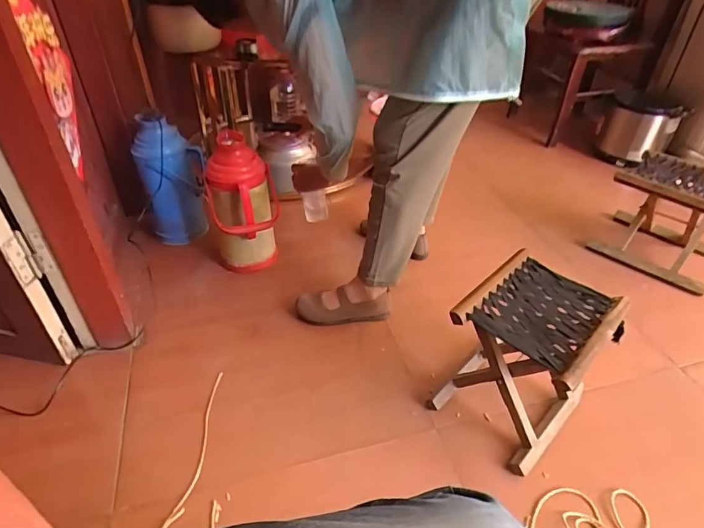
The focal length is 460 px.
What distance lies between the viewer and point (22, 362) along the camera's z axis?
100.7 centimetres

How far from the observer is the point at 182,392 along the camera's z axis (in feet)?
3.12

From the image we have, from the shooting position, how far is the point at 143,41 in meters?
1.22

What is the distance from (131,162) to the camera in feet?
4.04

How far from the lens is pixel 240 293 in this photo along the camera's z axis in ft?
4.03

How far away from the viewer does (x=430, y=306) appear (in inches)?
42.89

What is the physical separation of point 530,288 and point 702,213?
681 mm

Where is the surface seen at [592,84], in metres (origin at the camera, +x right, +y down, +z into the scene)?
(1.086, -0.811, 2.071)

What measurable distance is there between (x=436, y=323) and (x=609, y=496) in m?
0.46

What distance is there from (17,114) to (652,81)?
207.4 centimetres

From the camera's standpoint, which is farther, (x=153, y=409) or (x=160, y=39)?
(x=160, y=39)

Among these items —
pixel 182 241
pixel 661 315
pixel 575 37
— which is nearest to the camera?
pixel 661 315

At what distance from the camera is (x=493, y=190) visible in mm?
1537

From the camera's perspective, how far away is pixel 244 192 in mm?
1102

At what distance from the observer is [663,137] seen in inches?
65.55

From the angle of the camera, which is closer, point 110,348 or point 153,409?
point 153,409

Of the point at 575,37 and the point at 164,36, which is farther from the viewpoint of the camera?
the point at 575,37

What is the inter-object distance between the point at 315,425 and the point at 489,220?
91.9 cm

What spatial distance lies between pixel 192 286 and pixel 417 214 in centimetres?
65.7

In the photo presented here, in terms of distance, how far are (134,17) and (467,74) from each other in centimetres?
89.5

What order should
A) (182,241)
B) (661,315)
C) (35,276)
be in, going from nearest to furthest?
(35,276) < (661,315) < (182,241)

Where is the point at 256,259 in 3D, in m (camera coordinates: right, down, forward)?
(-0.258, -0.011, 1.240)

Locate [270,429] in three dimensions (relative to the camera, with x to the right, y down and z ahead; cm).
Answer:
(-15.8, 32.0, 88.6)
